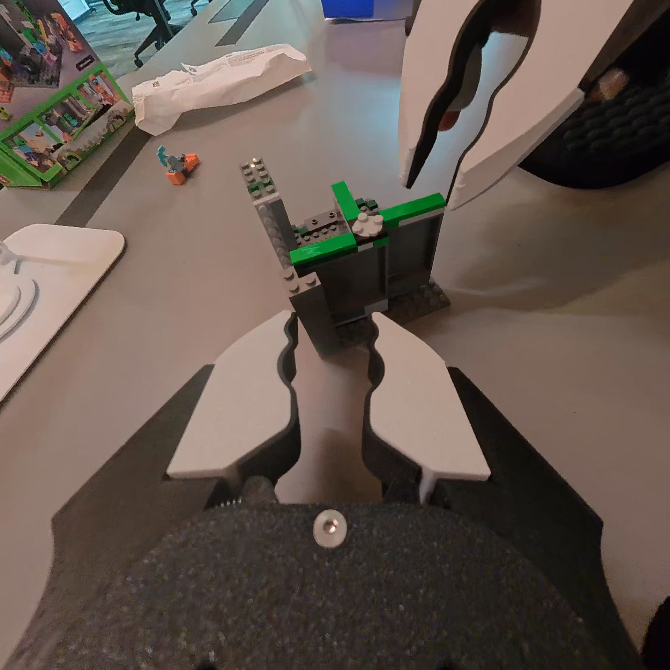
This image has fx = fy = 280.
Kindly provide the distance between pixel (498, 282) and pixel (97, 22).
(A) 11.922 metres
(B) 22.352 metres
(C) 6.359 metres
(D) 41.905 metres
(C) 6.359 metres
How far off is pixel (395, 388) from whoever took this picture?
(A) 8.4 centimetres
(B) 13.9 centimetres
(A) 8.4 centimetres
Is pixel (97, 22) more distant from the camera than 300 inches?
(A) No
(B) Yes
(A) No
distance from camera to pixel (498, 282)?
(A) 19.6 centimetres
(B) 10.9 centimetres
(A) 19.6 centimetres
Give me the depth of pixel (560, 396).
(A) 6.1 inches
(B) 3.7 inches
(A) 6.1 inches
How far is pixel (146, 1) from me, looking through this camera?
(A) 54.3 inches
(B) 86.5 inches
(B) 86.5 inches
